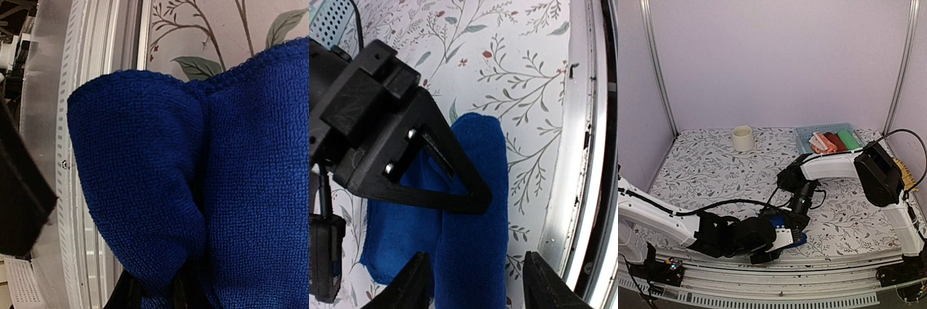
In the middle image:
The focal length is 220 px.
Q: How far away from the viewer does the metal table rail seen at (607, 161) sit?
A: About 14.7 cm from the camera.
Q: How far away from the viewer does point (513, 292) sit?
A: About 14.1 cm from the camera.
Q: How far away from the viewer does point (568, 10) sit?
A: About 17.0 cm from the camera.
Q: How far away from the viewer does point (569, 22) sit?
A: About 16.7 cm from the camera.
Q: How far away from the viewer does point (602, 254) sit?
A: About 12.4 cm from the camera.
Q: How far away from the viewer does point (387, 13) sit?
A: About 30.0 cm from the camera.
